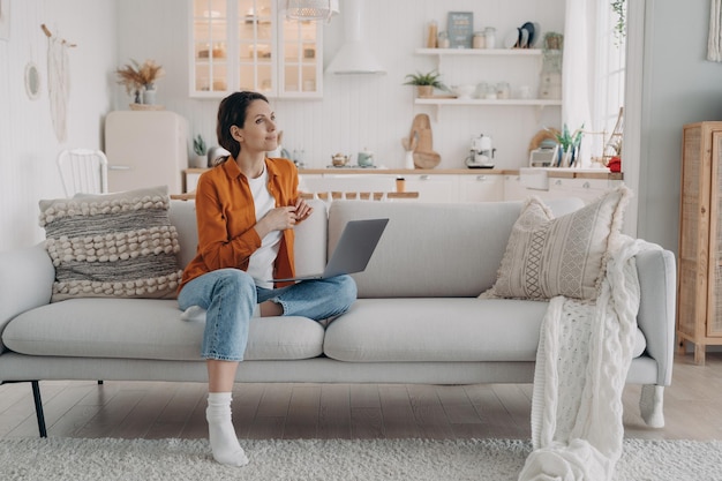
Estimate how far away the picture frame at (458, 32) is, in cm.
735.2
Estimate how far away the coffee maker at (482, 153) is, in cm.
721.9
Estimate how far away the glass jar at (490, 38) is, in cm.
728.5
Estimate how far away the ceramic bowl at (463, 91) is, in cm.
731.2
